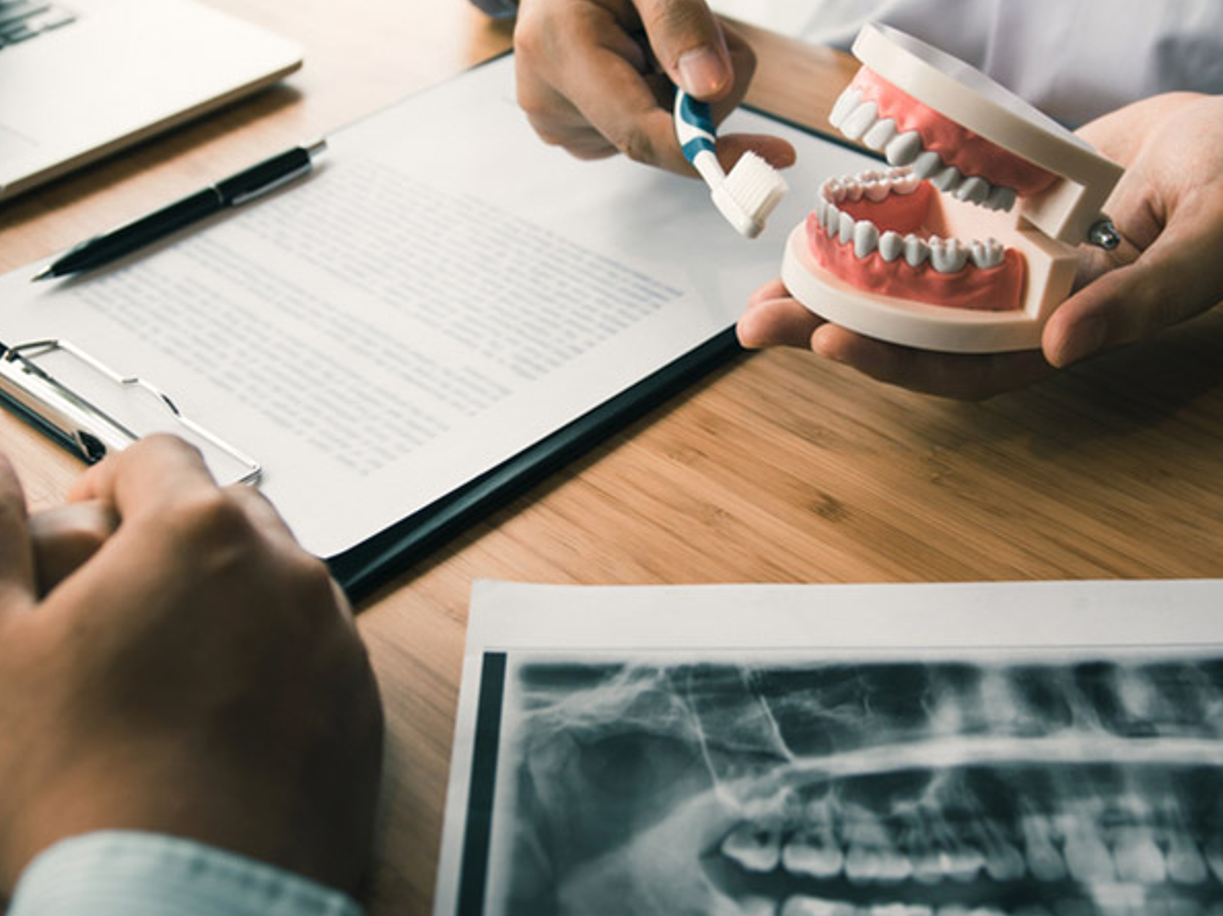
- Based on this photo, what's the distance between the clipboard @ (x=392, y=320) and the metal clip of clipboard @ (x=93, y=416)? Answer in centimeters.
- ~9.5 cm
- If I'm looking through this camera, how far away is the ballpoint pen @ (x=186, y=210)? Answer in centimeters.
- ~57.9 cm
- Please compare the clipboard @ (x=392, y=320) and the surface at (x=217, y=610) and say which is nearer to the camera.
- The surface at (x=217, y=610)
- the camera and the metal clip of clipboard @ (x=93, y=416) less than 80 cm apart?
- Yes
